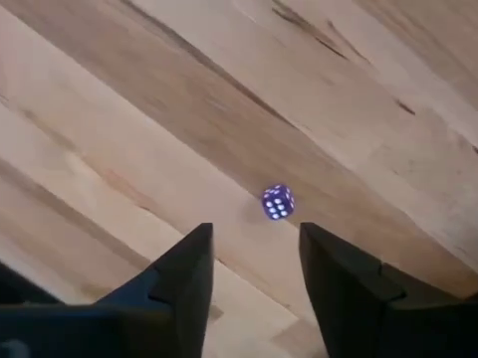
the dice grip opening - 17 mm.
